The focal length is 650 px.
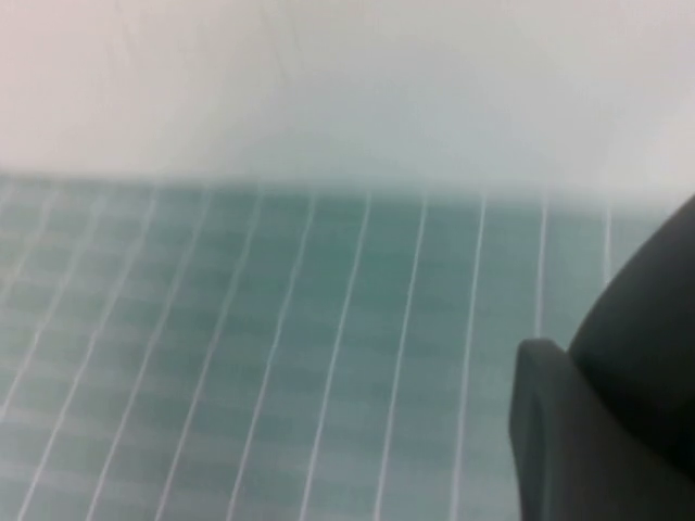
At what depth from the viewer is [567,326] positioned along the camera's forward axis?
50.1 centimetres

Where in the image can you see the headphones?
(641, 326)
